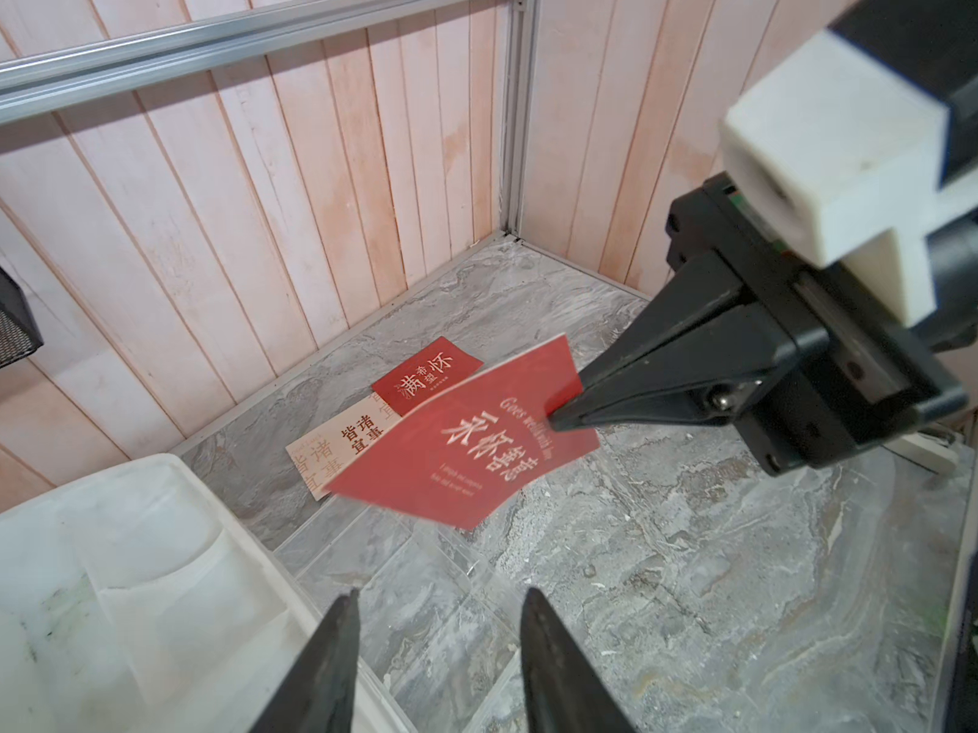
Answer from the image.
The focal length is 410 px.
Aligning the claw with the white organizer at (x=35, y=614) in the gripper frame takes twenty-two centimetres left and twelve centimetres down.
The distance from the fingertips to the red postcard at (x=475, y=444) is seven centimetres.
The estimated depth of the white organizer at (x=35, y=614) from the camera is twenty-two centimetres.
